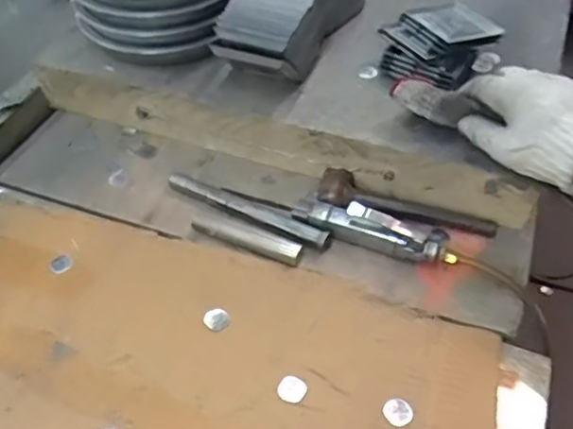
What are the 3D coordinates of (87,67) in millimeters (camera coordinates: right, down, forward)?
(-243, -180, 728)

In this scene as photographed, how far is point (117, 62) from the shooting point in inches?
28.53

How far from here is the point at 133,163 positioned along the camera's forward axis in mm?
720

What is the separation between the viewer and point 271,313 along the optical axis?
1.846 feet

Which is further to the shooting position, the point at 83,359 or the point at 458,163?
the point at 458,163

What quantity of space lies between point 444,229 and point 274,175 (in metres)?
0.202

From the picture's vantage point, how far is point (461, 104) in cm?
56.6

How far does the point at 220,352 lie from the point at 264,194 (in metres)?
0.217

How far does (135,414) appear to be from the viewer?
50.4 cm

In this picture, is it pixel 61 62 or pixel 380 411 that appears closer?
pixel 380 411

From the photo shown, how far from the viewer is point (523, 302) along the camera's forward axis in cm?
56.1

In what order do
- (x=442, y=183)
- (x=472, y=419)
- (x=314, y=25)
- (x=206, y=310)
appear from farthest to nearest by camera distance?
(x=314, y=25)
(x=442, y=183)
(x=206, y=310)
(x=472, y=419)

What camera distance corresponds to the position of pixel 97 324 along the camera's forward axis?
1.850ft

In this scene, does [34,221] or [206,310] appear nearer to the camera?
[206,310]

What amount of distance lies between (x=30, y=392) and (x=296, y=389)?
0.233 metres

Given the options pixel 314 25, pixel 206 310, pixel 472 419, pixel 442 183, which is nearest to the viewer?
pixel 472 419

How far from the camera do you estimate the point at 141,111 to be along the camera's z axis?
0.723 meters

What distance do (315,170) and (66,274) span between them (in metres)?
0.287

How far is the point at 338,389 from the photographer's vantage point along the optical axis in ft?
1.686

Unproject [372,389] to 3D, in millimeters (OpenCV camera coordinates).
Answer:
(74, 152, 516)

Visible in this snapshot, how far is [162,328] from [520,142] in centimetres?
35.9

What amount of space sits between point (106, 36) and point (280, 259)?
0.359 meters

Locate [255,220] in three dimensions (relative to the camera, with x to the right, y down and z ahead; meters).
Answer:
(-0.033, 0.007, 0.632)
